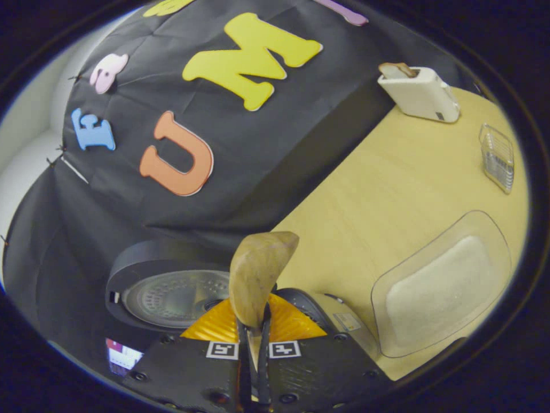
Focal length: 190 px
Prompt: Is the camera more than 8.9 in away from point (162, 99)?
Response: yes

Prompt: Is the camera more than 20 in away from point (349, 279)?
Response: no

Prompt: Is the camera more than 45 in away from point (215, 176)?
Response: no

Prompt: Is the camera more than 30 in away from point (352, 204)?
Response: no

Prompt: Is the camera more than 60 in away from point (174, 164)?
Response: no

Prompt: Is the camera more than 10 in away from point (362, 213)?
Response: yes

